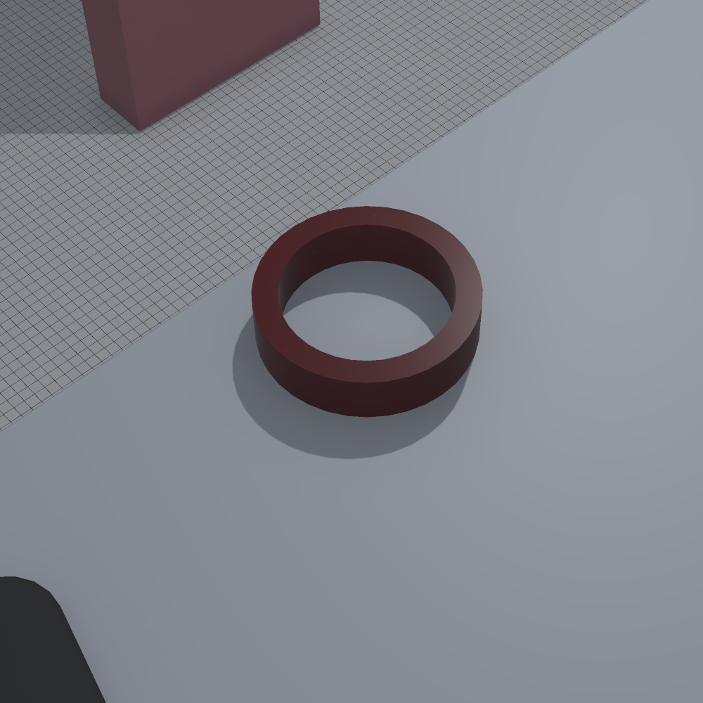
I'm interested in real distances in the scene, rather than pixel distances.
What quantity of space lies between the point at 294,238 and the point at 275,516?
130mm

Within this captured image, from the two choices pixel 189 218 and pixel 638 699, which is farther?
pixel 189 218

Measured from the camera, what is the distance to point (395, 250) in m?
0.669

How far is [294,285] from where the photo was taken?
2.179 ft

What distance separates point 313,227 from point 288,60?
1.074 metres

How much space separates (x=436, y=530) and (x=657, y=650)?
9.6 centimetres

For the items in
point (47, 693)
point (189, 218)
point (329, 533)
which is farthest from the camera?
point (189, 218)

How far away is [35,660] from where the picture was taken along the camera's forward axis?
546mm

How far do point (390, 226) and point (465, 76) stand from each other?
41.39 inches

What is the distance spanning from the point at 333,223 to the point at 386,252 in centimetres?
2.9

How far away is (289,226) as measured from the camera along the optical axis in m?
1.536

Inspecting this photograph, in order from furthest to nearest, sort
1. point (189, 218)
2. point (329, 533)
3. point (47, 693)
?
1. point (189, 218)
2. point (329, 533)
3. point (47, 693)

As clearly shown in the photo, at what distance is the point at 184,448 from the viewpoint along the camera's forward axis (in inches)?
24.24

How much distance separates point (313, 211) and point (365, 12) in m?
0.323

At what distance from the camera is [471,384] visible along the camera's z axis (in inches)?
24.96

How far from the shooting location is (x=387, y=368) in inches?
24.00

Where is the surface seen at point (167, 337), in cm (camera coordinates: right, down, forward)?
(-8.0, -0.6, 65.2)

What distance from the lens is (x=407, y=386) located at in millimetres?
612

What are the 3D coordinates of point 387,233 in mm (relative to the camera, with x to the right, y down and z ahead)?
(16, -52, 662)

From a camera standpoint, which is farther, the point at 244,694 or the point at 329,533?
the point at 329,533

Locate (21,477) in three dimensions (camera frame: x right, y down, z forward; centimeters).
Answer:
(-13.4, 5.1, 60.8)

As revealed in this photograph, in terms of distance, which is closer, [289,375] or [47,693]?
[47,693]

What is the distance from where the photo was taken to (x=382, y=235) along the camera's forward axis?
0.664 meters
